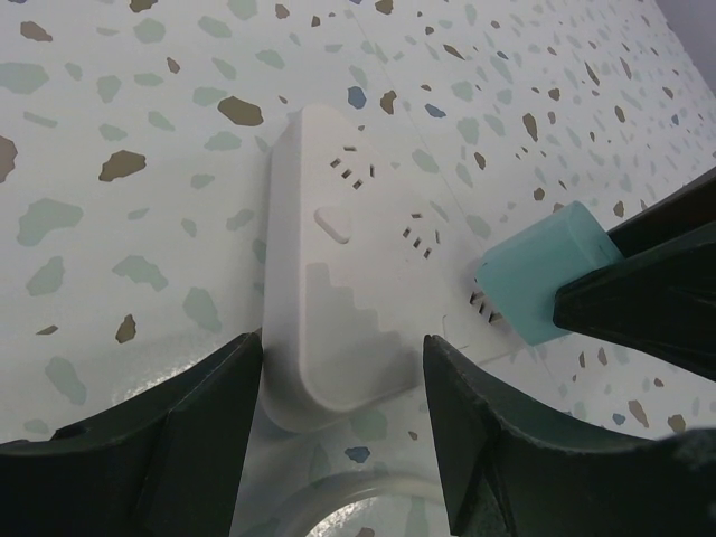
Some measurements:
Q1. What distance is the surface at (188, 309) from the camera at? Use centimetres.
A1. 17 centimetres.

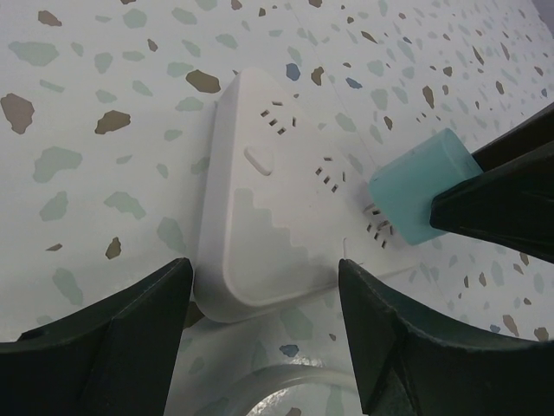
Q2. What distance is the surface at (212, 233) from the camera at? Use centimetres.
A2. 14 centimetres.

